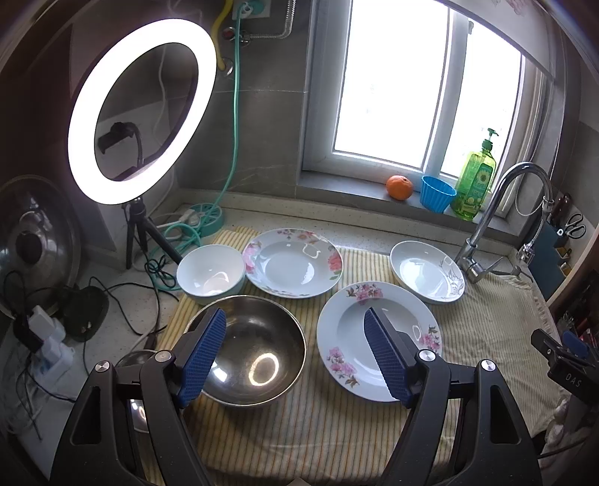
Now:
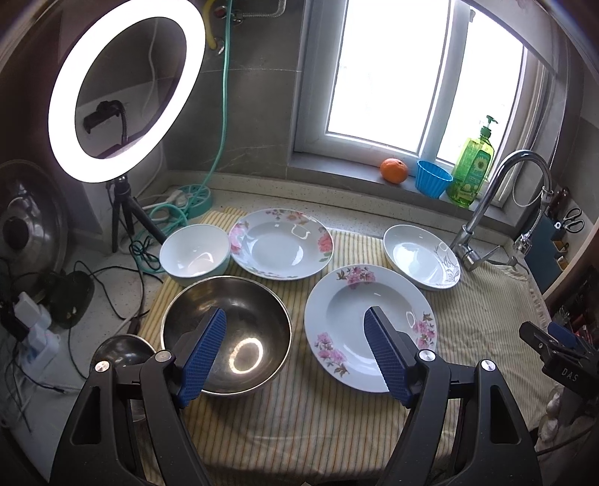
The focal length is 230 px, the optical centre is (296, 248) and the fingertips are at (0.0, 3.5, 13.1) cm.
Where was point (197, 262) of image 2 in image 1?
[213, 281]
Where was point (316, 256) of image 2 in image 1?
[326, 274]
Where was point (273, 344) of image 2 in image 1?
[288, 359]
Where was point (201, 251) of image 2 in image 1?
[217, 270]
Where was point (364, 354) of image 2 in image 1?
[373, 367]
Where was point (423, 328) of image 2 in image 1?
[429, 340]
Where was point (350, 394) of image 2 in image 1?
[360, 404]
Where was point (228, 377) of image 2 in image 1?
[245, 389]
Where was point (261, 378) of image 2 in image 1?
[277, 391]
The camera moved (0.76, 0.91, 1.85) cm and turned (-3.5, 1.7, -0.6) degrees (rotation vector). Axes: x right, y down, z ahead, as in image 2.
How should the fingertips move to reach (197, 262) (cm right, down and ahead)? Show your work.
In image 1: (213, 281)
Lens distortion: small
Corrected for the turn = (213, 281) rotated by (3.5, -1.7, 0.6) degrees = (206, 266)
Shift in x = 206 - 197 = 9 px, too small to triangulate
Depth by eye ~ 33.4 cm
Right of the camera ~ -15.3 cm
Down from the camera ~ 2.2 cm
Offset = (right, down, depth) - fingertips = (-15.3, 2.2, 33.4) - (0.0, 3.5, 13.1) = (-15.3, -1.3, 20.3) cm
Between the fingers? no
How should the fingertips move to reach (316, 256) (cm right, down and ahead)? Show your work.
In image 1: (326, 274)
Lens distortion: small
Corrected for the turn = (326, 274) rotated by (3.5, -1.7, 0.6) degrees = (319, 260)
Shift in y = 260 - 256 = 4 px, too small to triangulate
Depth by eye ~ 38.3 cm
Right of the camera = (x - centre x) * depth / focal length = (316 - 296) * 38.3 / 230 = 3.3 cm
Down from the camera = (y - centre y) * depth / focal length = (256 - 248) * 38.3 / 230 = 1.3 cm
Offset = (right, down, depth) - fingertips = (3.3, 1.3, 38.3) - (0.0, 3.5, 13.1) = (3.3, -2.2, 25.2) cm
Between the fingers? no
